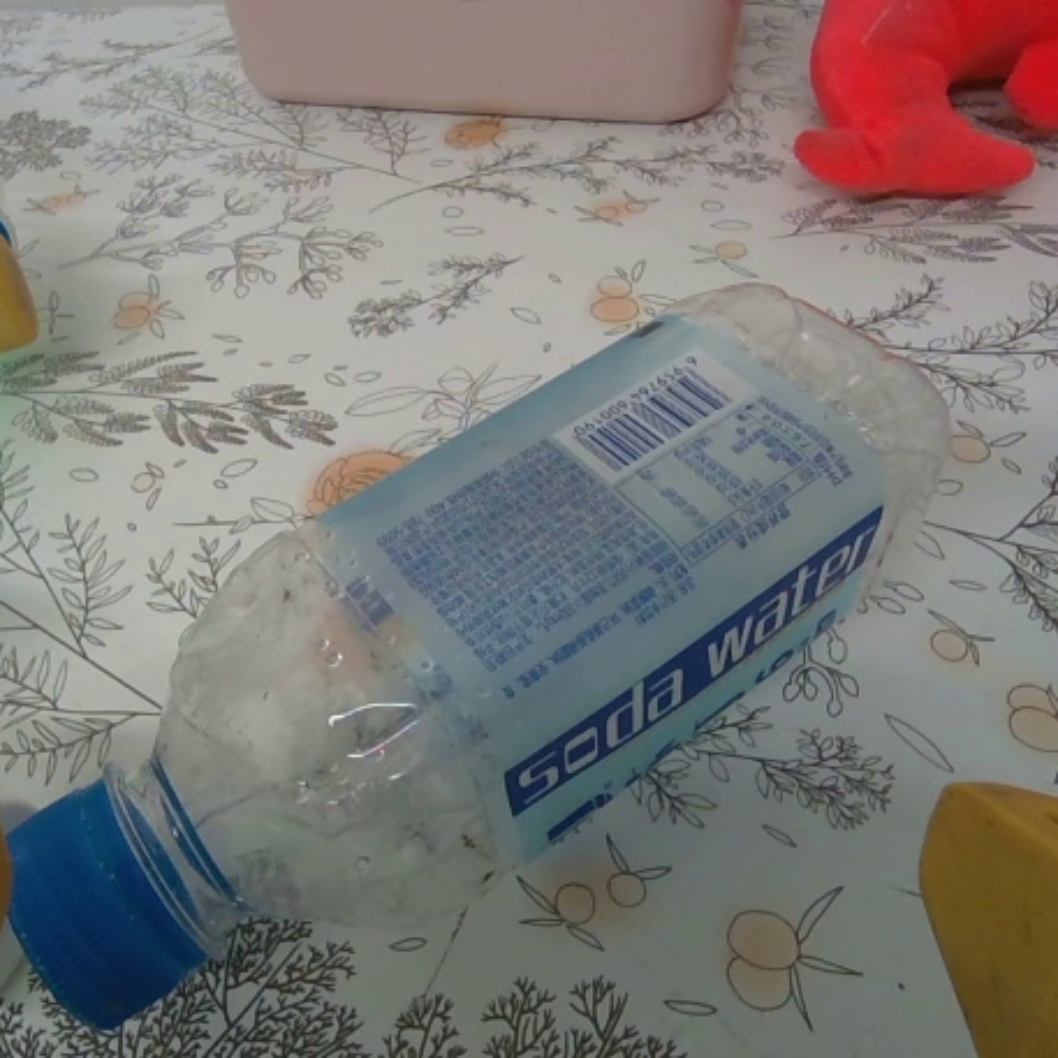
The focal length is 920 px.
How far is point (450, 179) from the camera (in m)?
0.30
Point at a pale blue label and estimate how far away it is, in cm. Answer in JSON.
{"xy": [628, 547], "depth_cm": 13.5}
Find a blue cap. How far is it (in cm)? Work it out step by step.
Location: (98, 931)
Edges: (35, 816), (146, 1006)
Size in pixels = √((146 − 35)² + (1006 − 816)²) = 220 px
Physical size ≈ 3.0 cm
Depth = focal length × physical size ÷ size in pixels = 920 × 3.0 ÷ 220 = 12.5 cm
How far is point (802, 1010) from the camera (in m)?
0.14
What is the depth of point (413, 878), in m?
0.13
